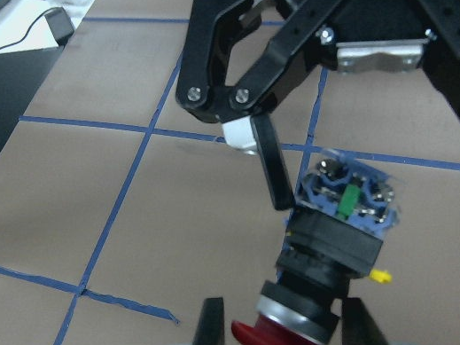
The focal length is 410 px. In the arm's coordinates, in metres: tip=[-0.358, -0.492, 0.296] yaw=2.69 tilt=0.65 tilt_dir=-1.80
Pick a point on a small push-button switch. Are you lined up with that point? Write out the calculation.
Small push-button switch: pixel (331, 246)
Where the gripper would land if lowered vertically: (280, 320)
Gap right in the image ≈ 0.021 m
Gap up in the image ≈ 0.020 m
Image right, in the arm's axes = (cos(yaw), sin(yaw)) = (cos(2.69), sin(2.69)) = (-0.900, 0.436)
Image up, in the arm's axes = (-sin(yaw), cos(yaw)) = (-0.436, -0.900)
Move = gap right × image right + gap up × image up = 0.021 × (-0.900, 0.436) + 0.020 × (-0.436, -0.900) = (-0.028, -0.009) m
Target = tip + move = (-0.358, -0.492) + (-0.028, -0.009) = (-0.386, -0.501) m
Distance to move = √((-0.028)² + (-0.009)²) = 0.029 m
Lined up (within 0.02 m)? 0.029 ≥ 0.02, so no
